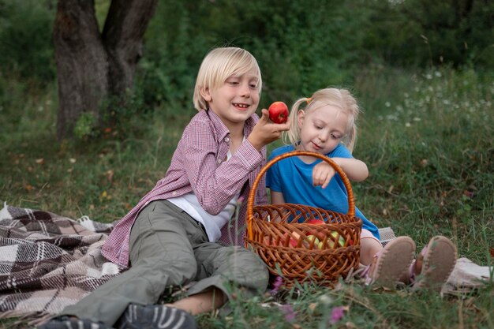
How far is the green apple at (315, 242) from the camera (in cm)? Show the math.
Opposite edges: (308, 235), (321, 248)
Actual size ≈ 8.6 cm
Apparent size = √((321 − 308)² + (248 − 235)²) = 18 px
Focal length ≈ 580 px
Depth = focal length × actual size / apparent size = 580 × 8.6 / 18 = 277.1 cm
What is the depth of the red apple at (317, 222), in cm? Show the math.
Opposite edges: (308, 221), (324, 222)
Actual size ≈ 8.4 cm
Apparent size = √((324 − 308)² + (222 − 221)²) = 16 px
Depth = focal length × actual size / apparent size = 580 × 8.4 / 16 = 304.5 cm
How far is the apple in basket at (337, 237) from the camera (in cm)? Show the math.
Opposite edges: (327, 242), (345, 242)
Actual size ≈ 8.2 cm
Apparent size = 345 − 327 = 18 px
Depth = focal length × actual size / apparent size = 580 × 8.2 / 18 = 264.2 cm
